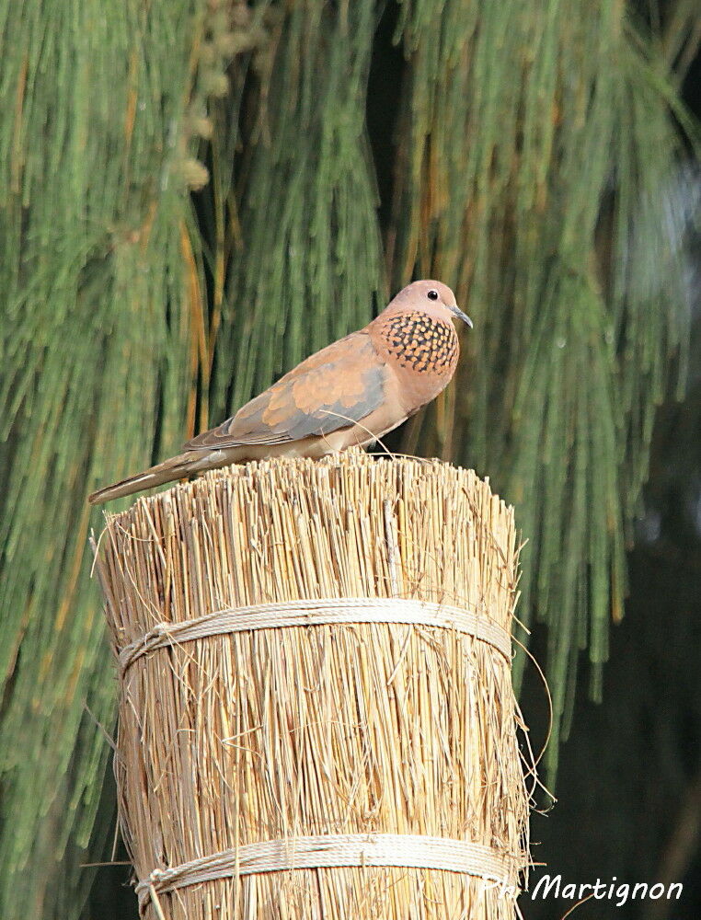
Query: What distance is the bird from the camera at?
Options: 1.4 meters | 2.4 meters | 4.1 meters
Result: 1.4 meters
Query: From this vantage point, how far off is the spot at pixel column 180, row 111?
Options: 2.6 meters | 1.5 meters
Result: 1.5 meters
Query: I'm checking: the spot at pixel column 581, row 151 further than 3 meters from the camera?
Options: Yes | No
Result: No
Query: Depth of the spot at pixel column 550, row 26 from the viewer?
Options: 0.1 meters | 0.3 meters | 1.5 meters | 0.7 meters
Result: 1.5 meters
Query: Work out how far the spot at pixel column 492, row 110 is from the camera's viewpoint.
Options: 0.3 meters | 1.4 meters | 0.7 meters
Result: 1.4 meters
